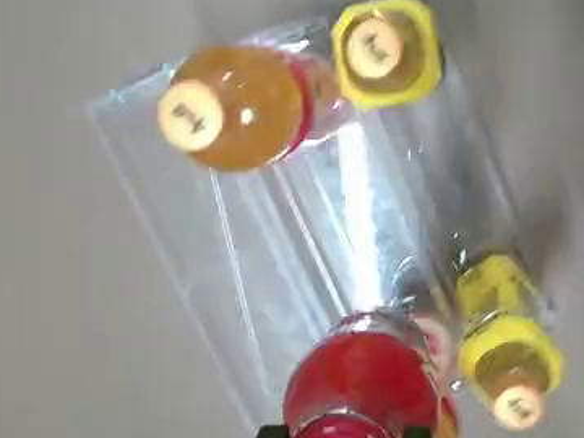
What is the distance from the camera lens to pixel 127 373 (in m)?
0.678

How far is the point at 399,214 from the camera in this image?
1.846 feet

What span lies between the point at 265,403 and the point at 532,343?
335 mm

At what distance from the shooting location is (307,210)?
22.92 inches

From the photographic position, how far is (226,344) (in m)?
0.642

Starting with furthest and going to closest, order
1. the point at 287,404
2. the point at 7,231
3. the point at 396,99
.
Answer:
the point at 7,231 → the point at 396,99 → the point at 287,404

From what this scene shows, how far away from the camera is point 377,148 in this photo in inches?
21.83

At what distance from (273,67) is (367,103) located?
8.3 centimetres

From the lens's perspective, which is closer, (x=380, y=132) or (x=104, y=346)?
(x=380, y=132)

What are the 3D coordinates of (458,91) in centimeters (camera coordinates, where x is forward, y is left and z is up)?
(53.1, -14.2, 10.9)

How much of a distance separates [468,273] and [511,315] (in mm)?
136

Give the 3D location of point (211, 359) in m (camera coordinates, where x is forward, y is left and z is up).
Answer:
(0.650, 0.080, -0.143)

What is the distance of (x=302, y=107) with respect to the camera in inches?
13.62

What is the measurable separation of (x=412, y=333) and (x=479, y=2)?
39.8 centimetres

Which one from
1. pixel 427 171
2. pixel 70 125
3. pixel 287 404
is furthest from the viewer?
pixel 70 125

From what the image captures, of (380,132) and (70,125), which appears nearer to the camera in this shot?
(380,132)

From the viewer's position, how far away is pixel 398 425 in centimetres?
14.4

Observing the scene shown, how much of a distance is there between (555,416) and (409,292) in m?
0.190

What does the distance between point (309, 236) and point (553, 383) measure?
26.7 centimetres

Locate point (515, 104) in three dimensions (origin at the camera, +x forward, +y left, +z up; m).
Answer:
(0.522, -0.190, 0.098)

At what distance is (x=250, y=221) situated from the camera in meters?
0.597

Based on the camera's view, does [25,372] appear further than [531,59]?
Yes

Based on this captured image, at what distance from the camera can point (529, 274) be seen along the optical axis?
21.63 inches
